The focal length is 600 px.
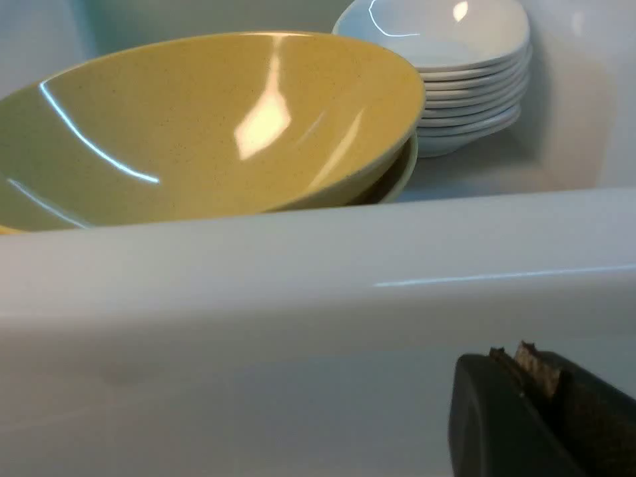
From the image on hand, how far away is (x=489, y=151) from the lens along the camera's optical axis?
0.46 m

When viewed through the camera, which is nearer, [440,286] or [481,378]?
[481,378]

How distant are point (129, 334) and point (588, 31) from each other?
0.36m

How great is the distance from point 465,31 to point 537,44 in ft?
0.17

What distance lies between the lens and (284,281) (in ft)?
0.42

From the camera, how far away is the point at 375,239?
13.5 centimetres

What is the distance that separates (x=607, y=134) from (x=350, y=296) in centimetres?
29.7

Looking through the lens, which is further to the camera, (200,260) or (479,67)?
(479,67)

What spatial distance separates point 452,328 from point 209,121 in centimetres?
26.7

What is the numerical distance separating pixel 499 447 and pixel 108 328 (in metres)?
0.08

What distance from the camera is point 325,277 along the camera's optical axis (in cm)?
12.8

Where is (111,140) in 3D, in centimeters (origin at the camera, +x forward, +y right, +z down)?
(34.0, -11.9, -5.7)

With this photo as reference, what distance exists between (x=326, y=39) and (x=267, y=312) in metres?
0.26

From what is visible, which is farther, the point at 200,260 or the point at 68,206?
the point at 68,206

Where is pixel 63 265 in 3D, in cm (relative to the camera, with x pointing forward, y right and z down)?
(12.7, -5.5, 0.6)

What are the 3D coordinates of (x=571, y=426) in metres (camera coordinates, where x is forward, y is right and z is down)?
(0.096, 0.039, 0.029)

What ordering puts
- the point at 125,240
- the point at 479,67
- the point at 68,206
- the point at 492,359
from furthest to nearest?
the point at 479,67, the point at 68,206, the point at 125,240, the point at 492,359

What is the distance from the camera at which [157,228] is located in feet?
0.45

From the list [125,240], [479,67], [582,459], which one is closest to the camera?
[582,459]

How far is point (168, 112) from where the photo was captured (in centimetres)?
36.0

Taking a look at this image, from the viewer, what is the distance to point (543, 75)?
0.43m

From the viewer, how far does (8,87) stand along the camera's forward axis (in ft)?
1.13

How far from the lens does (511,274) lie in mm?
130
